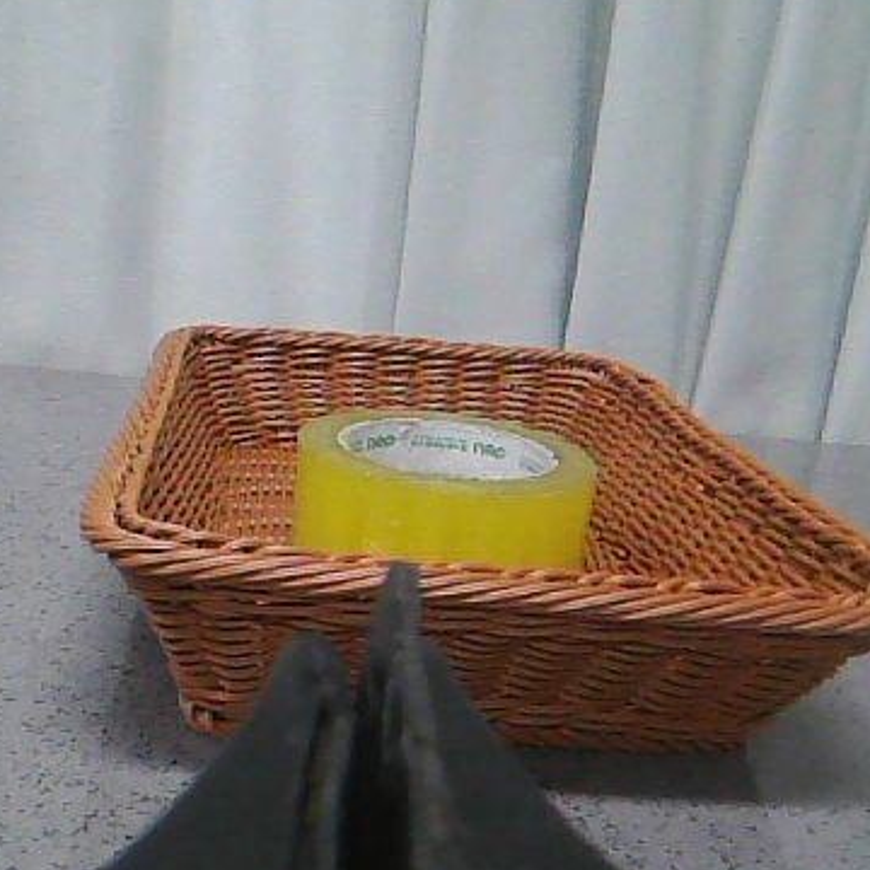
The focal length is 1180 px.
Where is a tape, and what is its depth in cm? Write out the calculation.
Position in the image: (409, 484)
Endpoints: (298, 477), (592, 495)
Span in the image = √((592 - 298)² + (495 - 477)²) = 295 px
Physical span ≈ 10.3 cm
Distance = focal length · physical span / span in the image = 1180 · 10.3 / 295 = 41.2 cm
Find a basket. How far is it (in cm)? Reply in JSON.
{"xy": [726, 593], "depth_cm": 31.8}
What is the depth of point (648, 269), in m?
0.781
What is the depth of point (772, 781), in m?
0.357
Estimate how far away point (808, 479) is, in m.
0.721
